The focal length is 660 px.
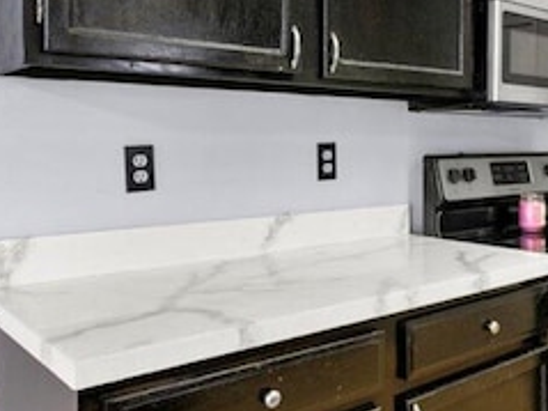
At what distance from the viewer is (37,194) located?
1.66 metres

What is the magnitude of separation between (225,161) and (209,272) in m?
0.33

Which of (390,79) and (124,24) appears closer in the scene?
(124,24)

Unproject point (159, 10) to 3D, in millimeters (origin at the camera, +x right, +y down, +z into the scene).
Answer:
(-226, -408, 1423)

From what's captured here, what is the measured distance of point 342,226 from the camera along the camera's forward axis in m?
2.06

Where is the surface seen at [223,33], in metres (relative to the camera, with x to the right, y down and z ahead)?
(-0.10, -0.38, 1.49)

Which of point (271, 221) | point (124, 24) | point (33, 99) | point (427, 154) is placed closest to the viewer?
point (124, 24)

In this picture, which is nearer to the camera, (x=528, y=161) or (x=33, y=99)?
(x=33, y=99)

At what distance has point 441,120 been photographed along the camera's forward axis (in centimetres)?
231

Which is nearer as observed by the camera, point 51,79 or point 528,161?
point 51,79

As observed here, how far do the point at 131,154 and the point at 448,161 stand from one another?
1087 mm

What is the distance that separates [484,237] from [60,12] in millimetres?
1526

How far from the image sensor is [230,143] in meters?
1.88

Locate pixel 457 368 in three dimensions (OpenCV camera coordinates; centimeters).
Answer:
(44, 39, 155)

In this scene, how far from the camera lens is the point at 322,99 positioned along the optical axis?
6.56ft

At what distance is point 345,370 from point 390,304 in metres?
0.16

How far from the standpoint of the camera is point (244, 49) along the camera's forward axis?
1514mm

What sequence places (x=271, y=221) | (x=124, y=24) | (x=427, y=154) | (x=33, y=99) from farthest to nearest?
(x=427, y=154)
(x=271, y=221)
(x=33, y=99)
(x=124, y=24)

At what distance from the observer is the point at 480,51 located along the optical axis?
191cm

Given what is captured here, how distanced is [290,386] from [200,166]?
744 millimetres

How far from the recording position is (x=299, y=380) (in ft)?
4.24

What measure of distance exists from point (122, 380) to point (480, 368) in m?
0.87

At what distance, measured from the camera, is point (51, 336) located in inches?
47.8
